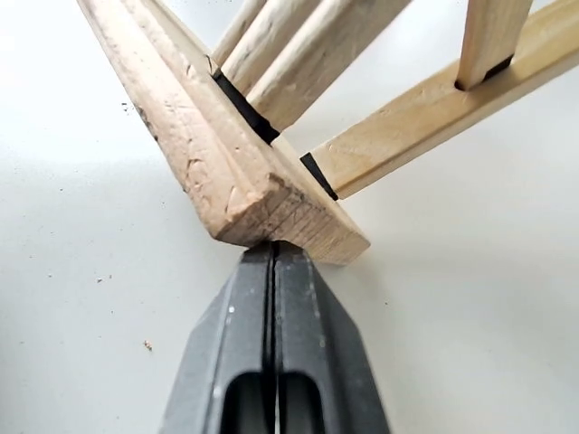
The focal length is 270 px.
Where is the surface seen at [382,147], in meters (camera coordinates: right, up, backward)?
(0.048, 0.041, -0.132)

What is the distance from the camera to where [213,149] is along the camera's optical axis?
7.8 cm

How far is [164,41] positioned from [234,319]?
0.10m

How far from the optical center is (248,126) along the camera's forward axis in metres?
0.09

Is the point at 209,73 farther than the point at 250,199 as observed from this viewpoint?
Yes

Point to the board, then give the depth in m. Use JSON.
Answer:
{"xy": [208, 153], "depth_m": 0.079}

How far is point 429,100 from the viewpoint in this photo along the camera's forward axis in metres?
0.13

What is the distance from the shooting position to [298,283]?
68 mm

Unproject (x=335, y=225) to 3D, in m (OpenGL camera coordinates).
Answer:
(0.023, 0.003, -0.116)

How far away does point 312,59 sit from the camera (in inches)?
3.13

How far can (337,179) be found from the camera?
140 millimetres

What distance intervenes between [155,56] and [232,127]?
0.04 meters

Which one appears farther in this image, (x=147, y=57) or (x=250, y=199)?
(x=147, y=57)

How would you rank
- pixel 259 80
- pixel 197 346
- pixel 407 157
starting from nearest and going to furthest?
pixel 197 346 → pixel 259 80 → pixel 407 157

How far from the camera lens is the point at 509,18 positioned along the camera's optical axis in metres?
0.09

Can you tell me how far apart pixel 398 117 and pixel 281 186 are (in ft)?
0.31

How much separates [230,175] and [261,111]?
0.03m

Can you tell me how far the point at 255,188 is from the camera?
73 mm
